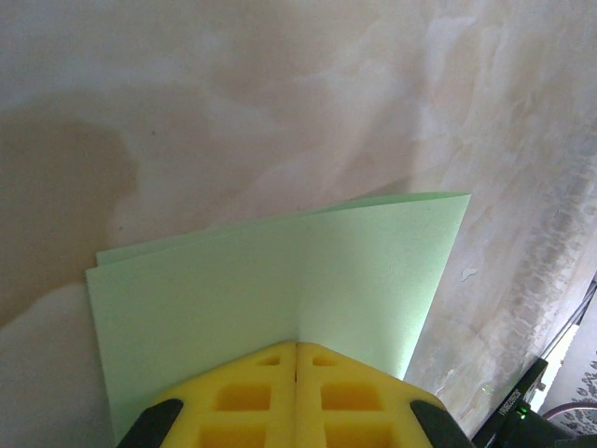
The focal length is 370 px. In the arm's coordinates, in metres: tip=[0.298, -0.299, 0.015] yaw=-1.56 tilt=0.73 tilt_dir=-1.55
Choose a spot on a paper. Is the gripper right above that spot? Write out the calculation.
Paper: at (342, 277)
Spot straight below the gripper: (292, 358)
Error right in the picture ≈ 0.014 m
Error up in the picture ≈ 0.020 m
Picture right, in the arm's axes = (cos(yaw), sin(yaw)) = (cos(-1.56), sin(-1.56)) = (0.011, -1.000)
Picture up, in the arm's axes = (-sin(yaw), cos(yaw)) = (1.000, 0.011)
Move = error right × picture right + error up × picture up = 0.014 × (0.011, -1.000) + 0.020 × (1.000, 0.011) = (0.020, -0.014) m
Goal = tip + move = (0.298, -0.299) + (0.020, -0.014) = (0.318, -0.313) m
Distance to move = √(0.020² + (-0.014)²) = 0.024 m
Lined up (within 0.02 m)? 0.024 ≥ 0.02, so no
